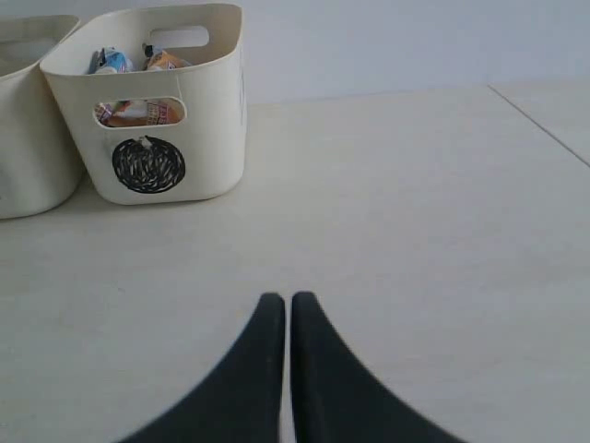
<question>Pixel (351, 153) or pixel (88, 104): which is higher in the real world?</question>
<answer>It's pixel (88, 104).</answer>
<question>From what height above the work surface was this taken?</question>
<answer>The camera is at 266 mm.</answer>
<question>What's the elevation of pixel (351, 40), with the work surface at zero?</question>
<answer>Its height is 81 mm.</answer>
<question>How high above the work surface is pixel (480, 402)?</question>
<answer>Its height is 0 mm.</answer>
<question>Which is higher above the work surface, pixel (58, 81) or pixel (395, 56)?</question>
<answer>It's pixel (58, 81).</answer>
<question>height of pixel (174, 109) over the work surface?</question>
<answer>Its height is 101 mm.</answer>
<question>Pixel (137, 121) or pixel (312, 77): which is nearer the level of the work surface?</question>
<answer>Pixel (312, 77) is lower.</answer>
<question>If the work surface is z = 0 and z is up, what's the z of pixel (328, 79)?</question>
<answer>It's 28 mm up.</answer>
